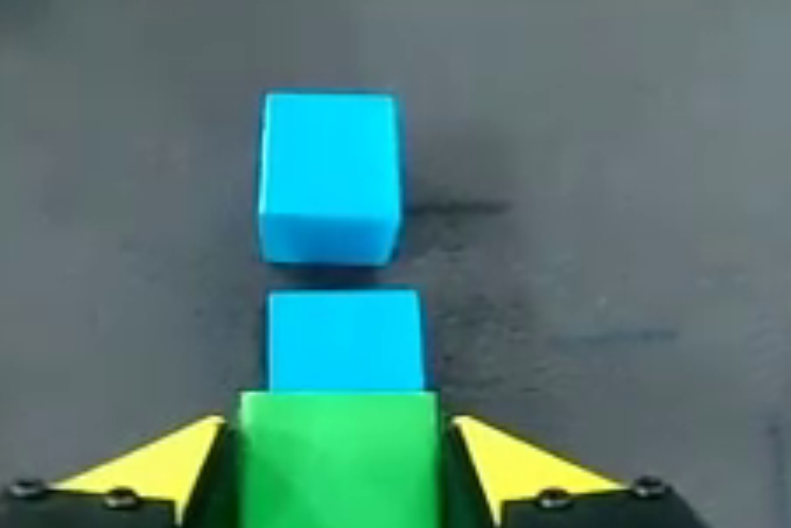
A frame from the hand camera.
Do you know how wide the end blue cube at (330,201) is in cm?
Approx. 2.9 cm.

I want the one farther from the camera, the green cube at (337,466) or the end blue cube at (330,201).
The end blue cube.

